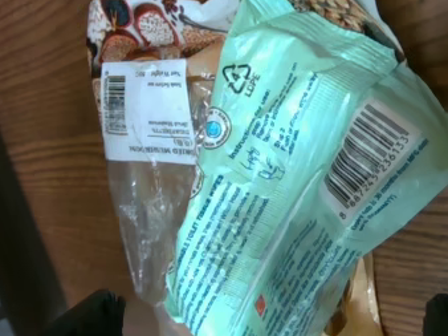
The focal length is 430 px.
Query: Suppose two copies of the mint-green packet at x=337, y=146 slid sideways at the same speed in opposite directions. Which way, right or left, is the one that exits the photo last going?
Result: left
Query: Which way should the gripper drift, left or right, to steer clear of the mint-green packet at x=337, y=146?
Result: left
